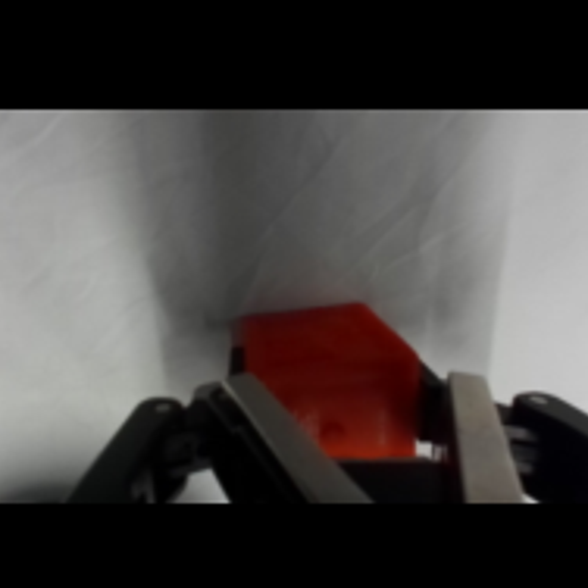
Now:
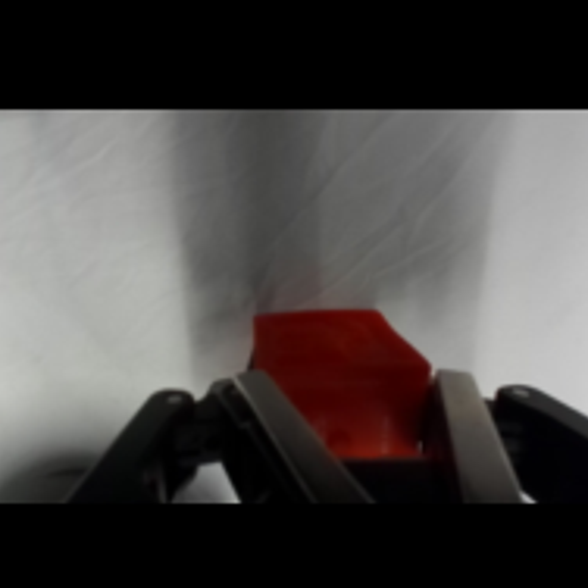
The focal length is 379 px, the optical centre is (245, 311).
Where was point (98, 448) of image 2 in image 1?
[72, 475]
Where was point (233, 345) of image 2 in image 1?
[214, 356]
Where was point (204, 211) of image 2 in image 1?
[173, 203]
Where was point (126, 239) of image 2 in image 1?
[82, 240]
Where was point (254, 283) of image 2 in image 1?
[236, 285]
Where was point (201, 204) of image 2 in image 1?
[168, 196]
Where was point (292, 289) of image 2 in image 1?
[279, 290]
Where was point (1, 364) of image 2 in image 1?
out of view
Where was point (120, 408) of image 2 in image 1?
[90, 431]
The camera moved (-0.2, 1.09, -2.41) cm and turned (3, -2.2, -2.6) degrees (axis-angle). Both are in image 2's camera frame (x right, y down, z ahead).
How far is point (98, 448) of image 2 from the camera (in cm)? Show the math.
In image 1: (72, 475)
Lens distortion: small
Without the rotation = (72, 475) rotated by (-3, 2.2, 2.6) degrees = (78, 488)
Disparity in y = 488 - 448 = 40 px
Pixels from centre = 488 - 311 = 177 px
Depth = (focal length * move down - pixels from centre * move ahead) / disparity = (379 * 1.09 - 177 * (-2.41)) / 40 = (413.11 - (-426.57)) / 40 = 839.68 / 40 = 21.0 cm
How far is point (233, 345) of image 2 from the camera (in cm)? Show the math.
In image 1: (214, 356)
Lens distortion: small
Without the rotation = (214, 356) rotated by (-3, 2.2, 2.6) degrees = (226, 375)
Disparity in y = 375 - 345 = 30 px
Pixels from centre = 375 - 311 = 64 px
Depth = (focal length * move down - pixels from centre * move ahead) / disparity = (379 * 1.09 - 64 * (-2.41)) / 30 = (413.11 - (-154.24)) / 30 = 567.35 / 30 = 18.9 cm
